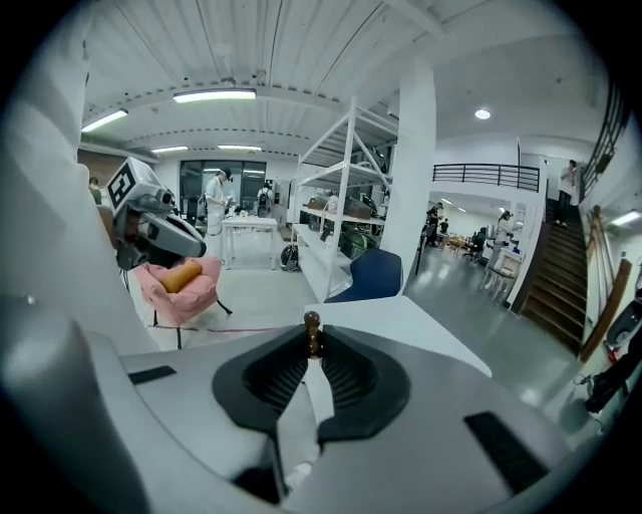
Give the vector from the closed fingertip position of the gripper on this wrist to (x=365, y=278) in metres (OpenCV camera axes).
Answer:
(0.380, 0.152, 1.098)

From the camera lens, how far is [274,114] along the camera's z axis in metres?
2.264

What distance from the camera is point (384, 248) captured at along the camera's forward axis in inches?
49.98

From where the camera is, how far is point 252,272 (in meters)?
2.256

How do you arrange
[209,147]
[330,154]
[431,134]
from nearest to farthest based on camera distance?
1. [431,134]
2. [330,154]
3. [209,147]

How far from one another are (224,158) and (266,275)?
15.285 feet

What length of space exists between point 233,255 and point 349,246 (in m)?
2.240

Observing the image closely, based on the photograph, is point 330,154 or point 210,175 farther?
point 210,175

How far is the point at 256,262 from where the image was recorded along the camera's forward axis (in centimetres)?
262.5

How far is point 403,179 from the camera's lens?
41.36 inches

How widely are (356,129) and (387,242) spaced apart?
110.6 centimetres

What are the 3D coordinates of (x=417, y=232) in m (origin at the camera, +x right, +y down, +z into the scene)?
(0.824, -0.178, 1.146)

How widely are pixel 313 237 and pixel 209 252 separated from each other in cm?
175.7

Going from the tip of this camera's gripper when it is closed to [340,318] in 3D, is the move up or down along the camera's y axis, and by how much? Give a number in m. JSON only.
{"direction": "down", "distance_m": 0.232}

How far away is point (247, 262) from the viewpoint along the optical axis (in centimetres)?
257.5

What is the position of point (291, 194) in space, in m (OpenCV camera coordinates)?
(-0.992, -2.051, 5.006)

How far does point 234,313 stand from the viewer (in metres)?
1.377

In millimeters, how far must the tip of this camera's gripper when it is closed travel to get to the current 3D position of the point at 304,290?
1952

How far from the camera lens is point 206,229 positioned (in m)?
2.049

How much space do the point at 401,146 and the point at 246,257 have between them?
2.902 metres

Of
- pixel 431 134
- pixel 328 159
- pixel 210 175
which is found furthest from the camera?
pixel 210 175

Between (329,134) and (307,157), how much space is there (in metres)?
0.992

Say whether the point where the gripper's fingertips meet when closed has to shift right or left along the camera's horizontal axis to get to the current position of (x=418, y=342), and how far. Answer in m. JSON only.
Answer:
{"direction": "right", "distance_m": 0.410}

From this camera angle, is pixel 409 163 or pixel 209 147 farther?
pixel 209 147

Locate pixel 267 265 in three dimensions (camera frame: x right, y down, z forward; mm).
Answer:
(-922, 210, 2565)

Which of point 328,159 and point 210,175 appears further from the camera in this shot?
point 210,175

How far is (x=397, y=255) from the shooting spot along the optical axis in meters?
1.110
